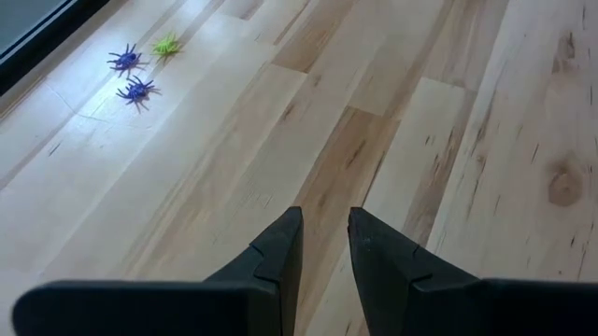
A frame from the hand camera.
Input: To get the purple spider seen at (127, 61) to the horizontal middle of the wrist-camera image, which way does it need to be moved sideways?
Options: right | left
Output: right
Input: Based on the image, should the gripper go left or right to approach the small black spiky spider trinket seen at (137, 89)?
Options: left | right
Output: left
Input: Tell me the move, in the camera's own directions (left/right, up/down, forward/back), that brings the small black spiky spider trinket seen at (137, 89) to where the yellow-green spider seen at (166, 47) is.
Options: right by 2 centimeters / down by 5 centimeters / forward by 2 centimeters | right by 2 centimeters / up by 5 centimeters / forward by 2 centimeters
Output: right by 2 centimeters / up by 5 centimeters / forward by 2 centimeters
